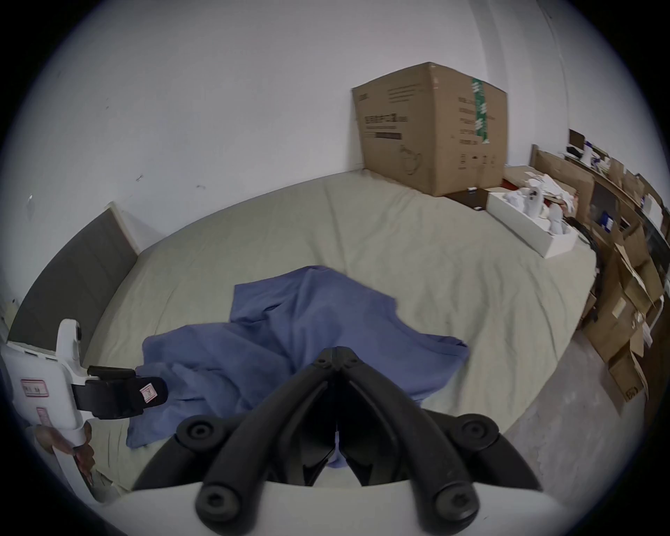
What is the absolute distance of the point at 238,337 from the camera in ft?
0.909

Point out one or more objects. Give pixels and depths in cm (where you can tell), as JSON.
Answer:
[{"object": "shirt", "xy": [308, 327]}, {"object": "large cardboard box", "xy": [431, 127], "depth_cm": 50.9}, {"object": "white tray", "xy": [528, 221]}]

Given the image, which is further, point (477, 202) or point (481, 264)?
point (477, 202)

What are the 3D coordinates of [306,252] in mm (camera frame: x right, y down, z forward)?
(-67, -39, 469)

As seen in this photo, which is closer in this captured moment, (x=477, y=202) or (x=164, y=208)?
(x=477, y=202)

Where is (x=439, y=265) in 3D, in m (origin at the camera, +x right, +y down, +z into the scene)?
(0.215, -0.007, 0.370)

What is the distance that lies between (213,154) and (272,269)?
0.814 meters

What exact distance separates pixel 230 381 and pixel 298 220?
0.508m

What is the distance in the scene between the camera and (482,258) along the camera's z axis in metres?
0.364

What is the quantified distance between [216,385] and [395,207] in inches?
24.96

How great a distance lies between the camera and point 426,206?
577 millimetres

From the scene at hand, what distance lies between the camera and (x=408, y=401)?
59 millimetres

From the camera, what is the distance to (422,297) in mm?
318

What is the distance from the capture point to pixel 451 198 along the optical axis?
0.615 meters

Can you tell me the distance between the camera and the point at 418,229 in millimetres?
480

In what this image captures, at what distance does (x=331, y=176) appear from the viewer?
3.350ft

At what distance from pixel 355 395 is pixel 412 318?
9.69 inches

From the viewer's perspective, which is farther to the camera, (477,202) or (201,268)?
(477,202)
